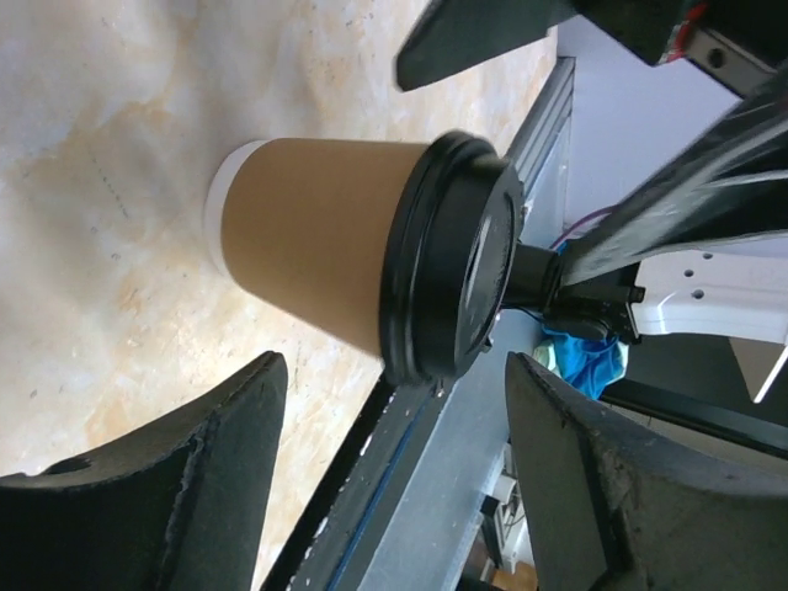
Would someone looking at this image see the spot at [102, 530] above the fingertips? No
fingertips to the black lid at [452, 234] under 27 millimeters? No
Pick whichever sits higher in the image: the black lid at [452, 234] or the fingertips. The black lid at [452, 234]
